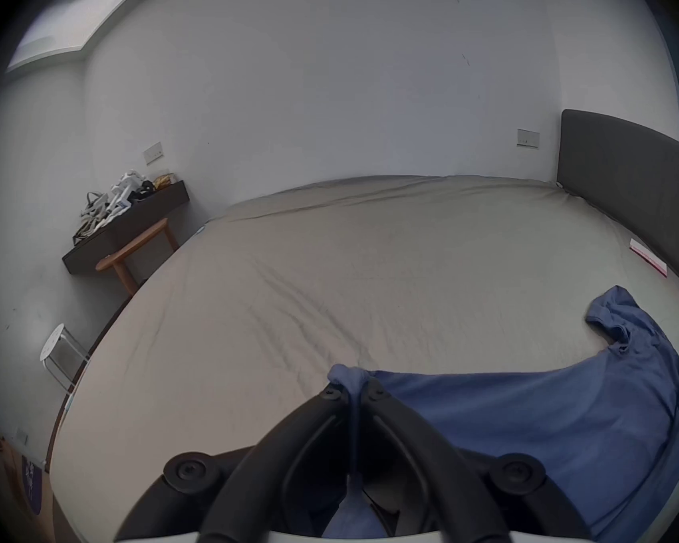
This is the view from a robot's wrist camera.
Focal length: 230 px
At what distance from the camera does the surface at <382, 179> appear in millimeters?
1032 mm.
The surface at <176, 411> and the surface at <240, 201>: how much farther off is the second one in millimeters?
952 mm.
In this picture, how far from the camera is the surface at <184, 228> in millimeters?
1305 mm.
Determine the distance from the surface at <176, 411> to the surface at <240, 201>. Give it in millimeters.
1175 mm.
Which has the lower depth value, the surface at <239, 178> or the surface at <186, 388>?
The surface at <186, 388>.
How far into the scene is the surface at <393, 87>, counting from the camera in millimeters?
819 mm.
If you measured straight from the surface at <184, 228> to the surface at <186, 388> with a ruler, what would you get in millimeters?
1386 mm.
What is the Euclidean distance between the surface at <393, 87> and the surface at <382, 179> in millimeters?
471 mm.
